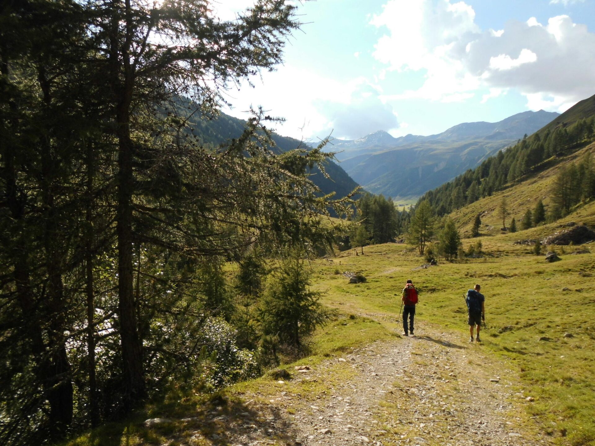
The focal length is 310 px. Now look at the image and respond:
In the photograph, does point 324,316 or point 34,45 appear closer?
point 34,45

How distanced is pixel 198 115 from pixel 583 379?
13.5 m

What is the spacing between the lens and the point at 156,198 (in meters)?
6.07

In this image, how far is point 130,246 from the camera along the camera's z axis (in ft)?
21.4

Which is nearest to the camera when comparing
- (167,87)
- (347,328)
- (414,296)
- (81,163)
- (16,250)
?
(16,250)

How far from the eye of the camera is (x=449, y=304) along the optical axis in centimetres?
2462

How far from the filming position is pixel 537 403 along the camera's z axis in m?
8.02

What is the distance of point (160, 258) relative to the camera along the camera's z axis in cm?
812

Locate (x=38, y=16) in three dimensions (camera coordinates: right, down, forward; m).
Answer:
(-4.60, -3.68, 5.44)

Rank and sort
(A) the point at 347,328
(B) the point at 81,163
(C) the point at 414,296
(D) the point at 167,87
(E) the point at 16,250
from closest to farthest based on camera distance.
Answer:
1. (E) the point at 16,250
2. (B) the point at 81,163
3. (D) the point at 167,87
4. (C) the point at 414,296
5. (A) the point at 347,328

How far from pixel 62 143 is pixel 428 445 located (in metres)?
8.64

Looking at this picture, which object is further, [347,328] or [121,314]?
[347,328]

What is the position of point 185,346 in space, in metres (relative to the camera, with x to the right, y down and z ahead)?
(-3.02, 3.32, 8.25)

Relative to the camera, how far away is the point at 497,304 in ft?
71.3

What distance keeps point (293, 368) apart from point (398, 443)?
4.23 metres

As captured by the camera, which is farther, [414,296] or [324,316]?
[324,316]

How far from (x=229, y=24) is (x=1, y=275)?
20.7 feet

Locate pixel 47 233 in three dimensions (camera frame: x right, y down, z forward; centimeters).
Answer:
(-411, 17, 504)

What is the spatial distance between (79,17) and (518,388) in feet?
45.6

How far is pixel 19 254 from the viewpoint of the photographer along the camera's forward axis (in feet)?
15.8

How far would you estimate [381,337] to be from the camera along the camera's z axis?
13195 millimetres

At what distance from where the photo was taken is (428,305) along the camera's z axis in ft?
82.4

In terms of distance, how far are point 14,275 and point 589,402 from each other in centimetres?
1300
